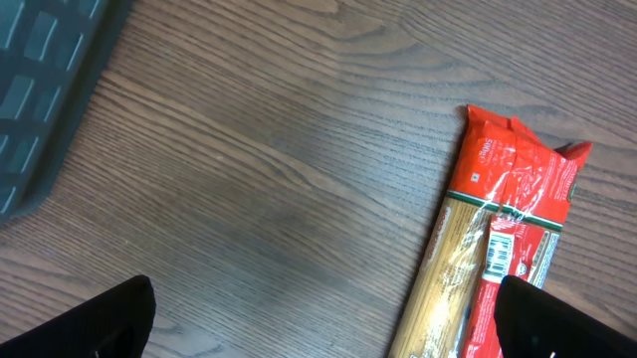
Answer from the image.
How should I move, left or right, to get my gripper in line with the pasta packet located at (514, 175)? Right.
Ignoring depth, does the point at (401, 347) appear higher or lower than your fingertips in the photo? Lower.
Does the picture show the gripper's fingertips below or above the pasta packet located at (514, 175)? Below.
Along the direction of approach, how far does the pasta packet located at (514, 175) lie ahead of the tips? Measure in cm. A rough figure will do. 12 cm.
